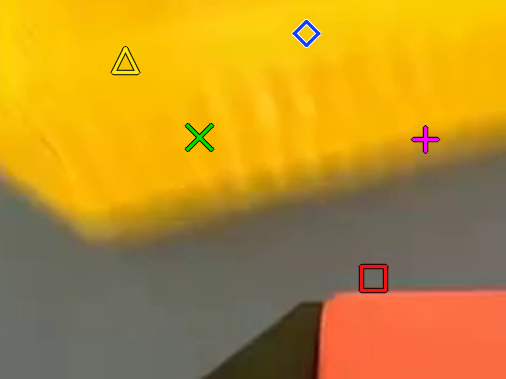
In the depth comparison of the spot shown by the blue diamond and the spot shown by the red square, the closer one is the spot shown by the blue diamond.
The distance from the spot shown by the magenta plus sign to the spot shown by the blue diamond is 5 centimeters.
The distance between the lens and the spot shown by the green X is 15 centimeters.
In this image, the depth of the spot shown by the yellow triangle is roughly 12 centimeters.
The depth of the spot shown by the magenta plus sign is 17 centimeters.
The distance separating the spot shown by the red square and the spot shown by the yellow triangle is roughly 7 centimeters.
